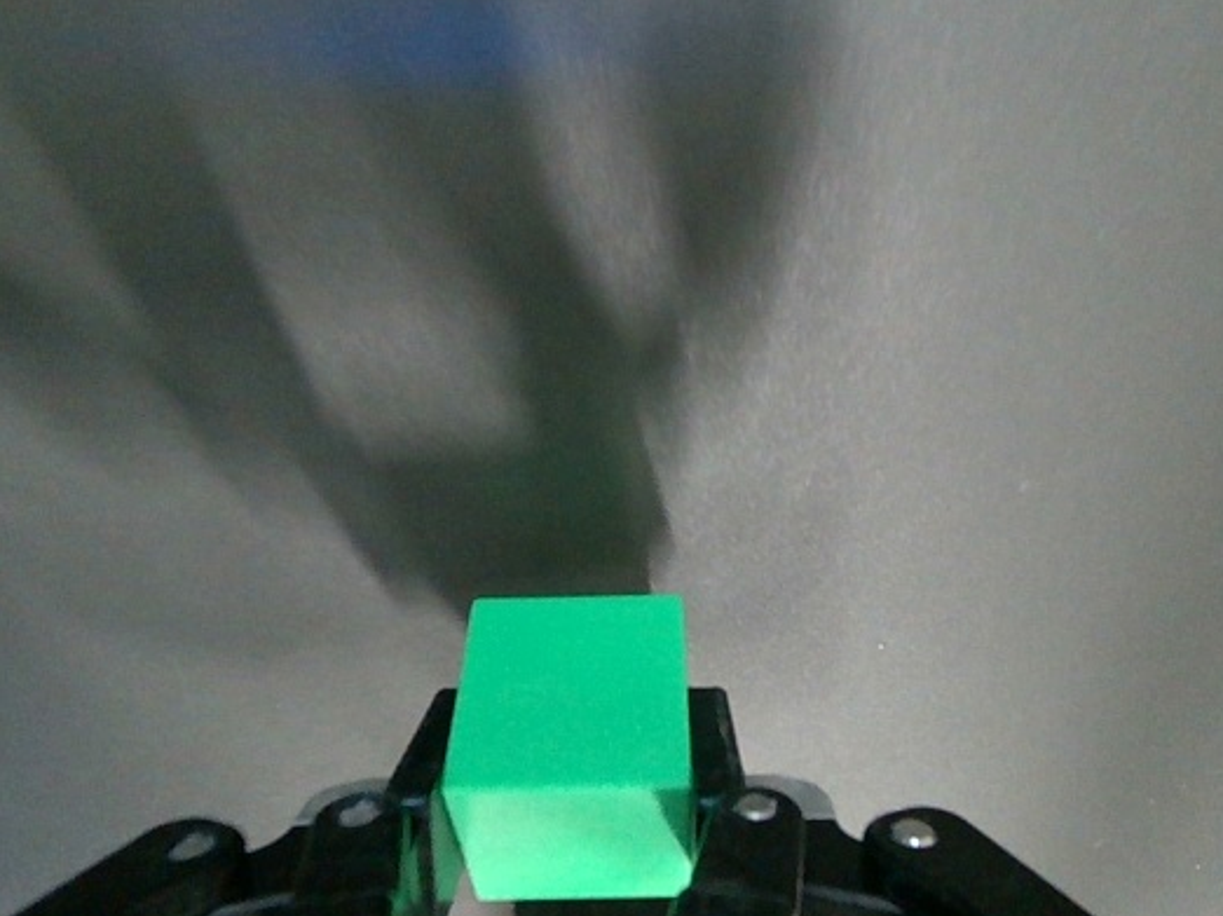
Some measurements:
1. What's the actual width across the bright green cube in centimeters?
4 cm
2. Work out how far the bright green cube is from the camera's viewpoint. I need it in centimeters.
13 cm
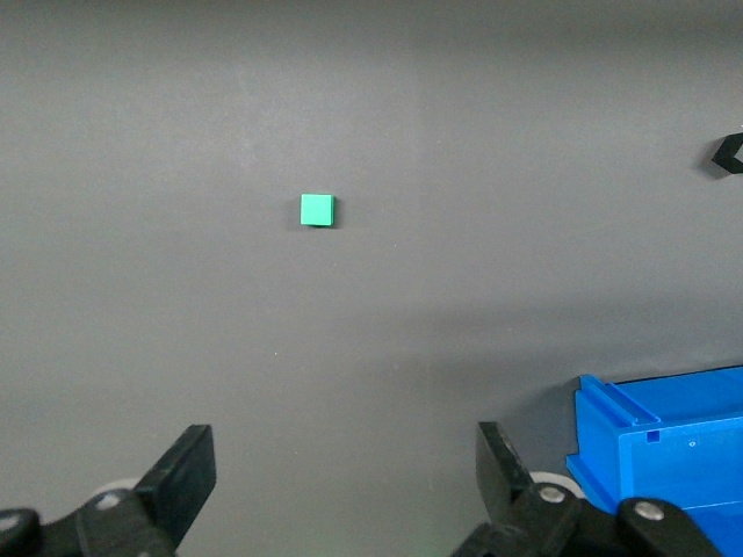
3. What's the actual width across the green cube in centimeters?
4 cm
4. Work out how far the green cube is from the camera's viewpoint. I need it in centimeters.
53 cm
